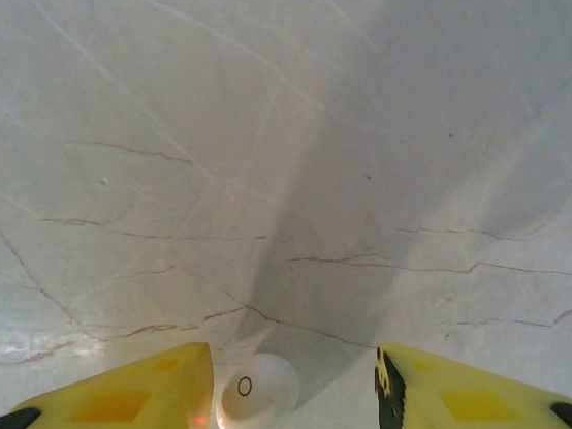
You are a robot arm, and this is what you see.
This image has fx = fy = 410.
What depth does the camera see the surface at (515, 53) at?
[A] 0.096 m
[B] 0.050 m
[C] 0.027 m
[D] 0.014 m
[A] 0.096 m
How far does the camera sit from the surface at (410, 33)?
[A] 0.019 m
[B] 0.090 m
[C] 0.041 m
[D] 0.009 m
[B] 0.090 m
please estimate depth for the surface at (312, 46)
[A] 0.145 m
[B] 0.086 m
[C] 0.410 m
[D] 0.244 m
[B] 0.086 m
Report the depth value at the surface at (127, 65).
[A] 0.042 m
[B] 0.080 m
[B] 0.080 m
